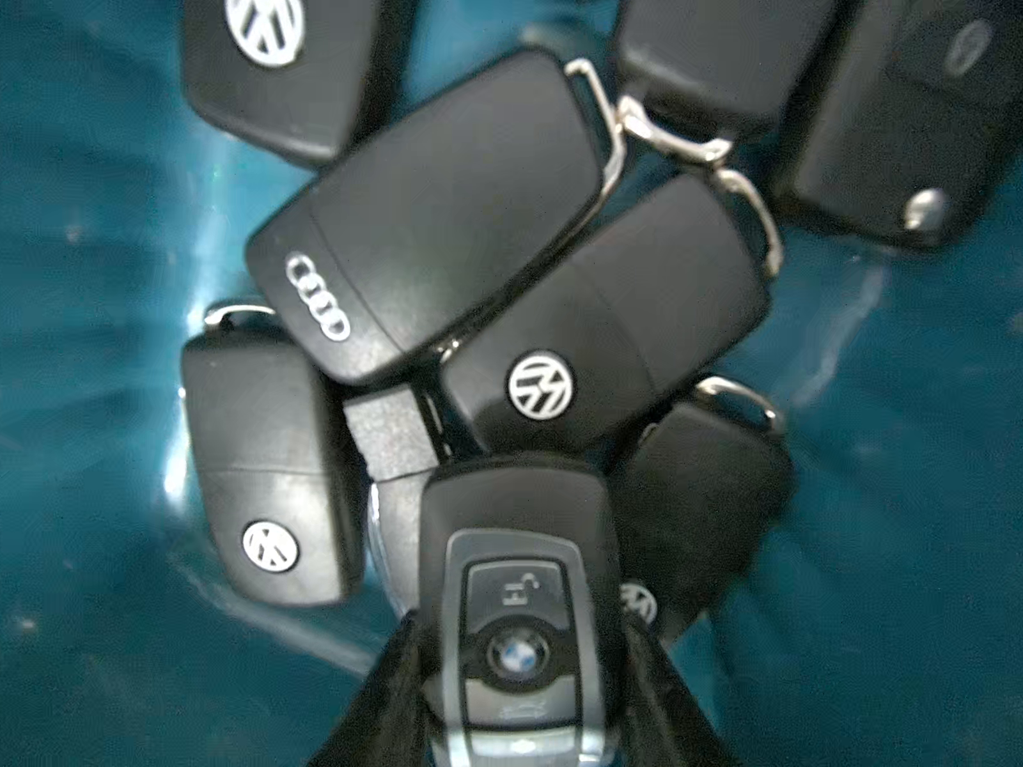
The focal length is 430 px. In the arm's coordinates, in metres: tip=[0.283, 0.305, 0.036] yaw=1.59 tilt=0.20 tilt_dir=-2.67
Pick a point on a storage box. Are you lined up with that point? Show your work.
Storage box: pixel (74, 264)
Spot straight below the gripper: (541, 619)
Offset right in the image ≈ -0.089 m
Offset up in the image ≈ 0.074 m
Image right, in the arm's axes = (cos(yaw), sin(yaw)) = (cos(1.59), sin(1.59)) = (-0.019, 1.000)
Image up, in the arm's axes = (-sin(yaw), cos(yaw)) = (-1.000, -0.019)
Move = offset right × image right + offset up × image up = -0.089 × (-0.019, 1.000) + 0.074 × (-1.000, -0.019) = (-0.072, -0.090) m
Target = tip + move = (0.283, 0.305) + (-0.072, -0.090) = (0.211, 0.215) m
Distance to move = √((-0.072)² + (-0.090)²) = 0.115 m
Lined up (within 0.02 m)? 0.115 ≥ 0.02, so no
